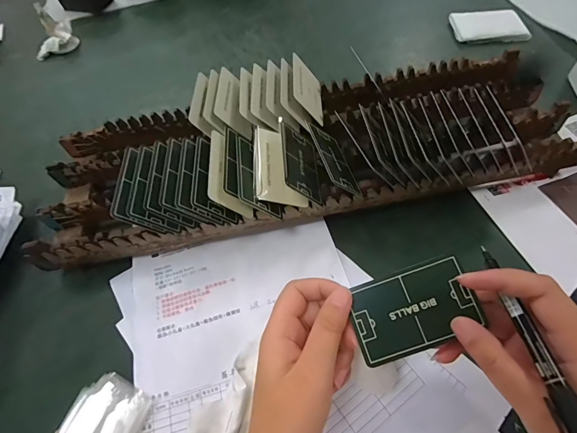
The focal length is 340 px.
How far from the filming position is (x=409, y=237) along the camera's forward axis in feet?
1.180

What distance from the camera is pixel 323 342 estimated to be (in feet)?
0.703

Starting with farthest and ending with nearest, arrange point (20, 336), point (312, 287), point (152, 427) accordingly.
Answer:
point (20, 336)
point (152, 427)
point (312, 287)

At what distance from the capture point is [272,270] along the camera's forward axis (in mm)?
357

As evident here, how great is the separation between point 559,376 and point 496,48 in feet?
1.692

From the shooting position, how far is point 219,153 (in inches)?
13.27

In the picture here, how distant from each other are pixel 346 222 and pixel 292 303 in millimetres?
157

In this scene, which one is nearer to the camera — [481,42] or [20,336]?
[20,336]

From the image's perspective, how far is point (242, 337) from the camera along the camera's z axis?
0.322 metres

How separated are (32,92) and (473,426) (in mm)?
725

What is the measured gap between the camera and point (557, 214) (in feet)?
1.142

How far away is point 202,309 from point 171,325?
0.103 feet

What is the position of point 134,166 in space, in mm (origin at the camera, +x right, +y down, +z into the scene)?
(-147, -48, 340)

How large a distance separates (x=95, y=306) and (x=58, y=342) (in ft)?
0.143

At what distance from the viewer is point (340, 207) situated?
1.164 feet

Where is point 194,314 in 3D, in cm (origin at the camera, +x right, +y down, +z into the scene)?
(-9.0, 9.5, 34.1)

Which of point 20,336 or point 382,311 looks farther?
point 20,336

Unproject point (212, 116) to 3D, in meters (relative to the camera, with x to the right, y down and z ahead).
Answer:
(-0.079, -0.105, 0.367)

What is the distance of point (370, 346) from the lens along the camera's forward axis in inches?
9.08

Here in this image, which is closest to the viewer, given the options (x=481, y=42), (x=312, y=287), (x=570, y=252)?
(x=312, y=287)

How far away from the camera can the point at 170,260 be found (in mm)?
376

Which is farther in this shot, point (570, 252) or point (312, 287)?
point (570, 252)

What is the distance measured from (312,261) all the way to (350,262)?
0.131 feet
